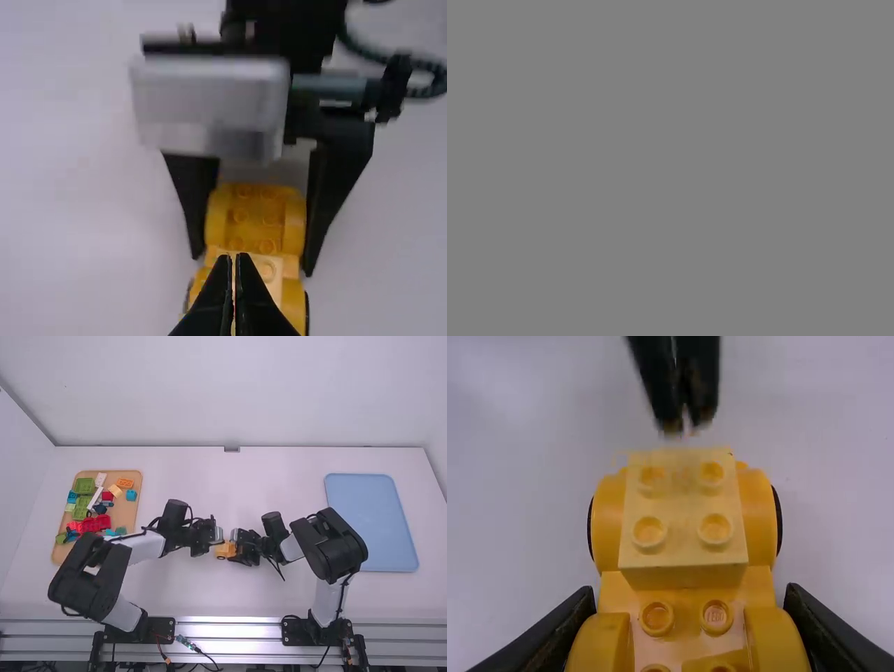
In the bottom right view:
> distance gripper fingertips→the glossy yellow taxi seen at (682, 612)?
The gap is 1.5 cm.
